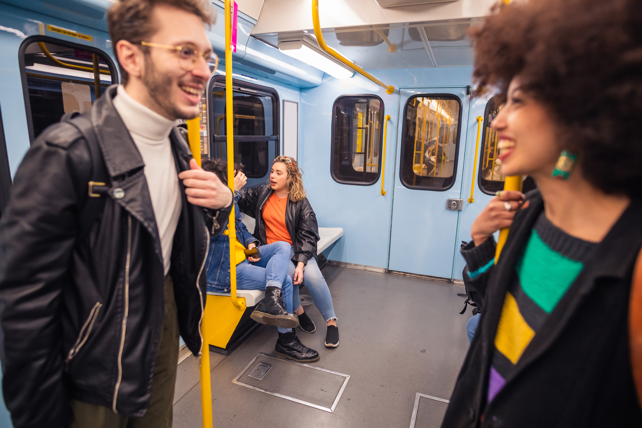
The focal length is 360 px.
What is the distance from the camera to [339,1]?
275 cm

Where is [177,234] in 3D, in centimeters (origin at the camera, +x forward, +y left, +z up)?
(137, 55, -8)

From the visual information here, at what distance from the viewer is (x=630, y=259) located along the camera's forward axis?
0.71 meters

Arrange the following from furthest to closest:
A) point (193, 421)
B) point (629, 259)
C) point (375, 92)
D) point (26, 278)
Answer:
point (375, 92) > point (193, 421) > point (26, 278) > point (629, 259)

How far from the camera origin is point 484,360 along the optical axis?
1.10 m

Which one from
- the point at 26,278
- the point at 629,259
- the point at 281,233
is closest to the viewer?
the point at 629,259

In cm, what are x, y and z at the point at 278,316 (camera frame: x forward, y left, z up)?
(281, 33, -81)

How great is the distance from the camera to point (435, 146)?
4.75 m

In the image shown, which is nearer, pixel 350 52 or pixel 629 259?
pixel 629 259

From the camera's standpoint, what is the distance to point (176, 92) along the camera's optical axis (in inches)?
44.6

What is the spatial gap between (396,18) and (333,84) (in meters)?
2.40

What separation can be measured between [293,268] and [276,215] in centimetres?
61

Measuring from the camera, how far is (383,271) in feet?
17.1

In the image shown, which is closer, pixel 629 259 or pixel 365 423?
pixel 629 259

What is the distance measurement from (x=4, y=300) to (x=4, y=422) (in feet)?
5.14

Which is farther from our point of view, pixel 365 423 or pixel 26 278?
pixel 365 423

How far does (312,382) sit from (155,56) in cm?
253

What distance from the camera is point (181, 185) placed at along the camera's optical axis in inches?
52.6

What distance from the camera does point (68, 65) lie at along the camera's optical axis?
2.07 metres

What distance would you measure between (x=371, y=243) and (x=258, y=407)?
3.07 meters

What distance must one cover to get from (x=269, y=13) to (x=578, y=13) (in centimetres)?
286

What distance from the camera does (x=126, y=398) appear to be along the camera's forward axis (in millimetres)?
1151

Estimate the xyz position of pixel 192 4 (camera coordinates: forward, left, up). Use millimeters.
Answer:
(1135, 408, 669)
